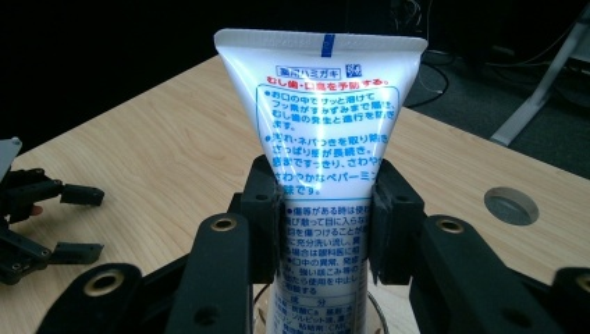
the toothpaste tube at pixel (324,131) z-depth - 8.5 centimeters.
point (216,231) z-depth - 6.9 centimeters.
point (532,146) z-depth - 127.6 centimeters.
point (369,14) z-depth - 157.3 centimeters.
